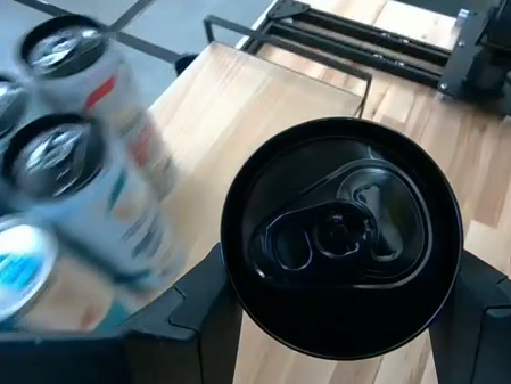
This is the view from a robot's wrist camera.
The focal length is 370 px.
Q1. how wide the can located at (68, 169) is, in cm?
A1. 5.5 cm

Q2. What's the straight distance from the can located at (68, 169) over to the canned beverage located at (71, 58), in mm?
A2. 81 mm

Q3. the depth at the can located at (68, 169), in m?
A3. 0.178 m

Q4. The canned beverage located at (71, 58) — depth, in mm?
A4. 216 mm

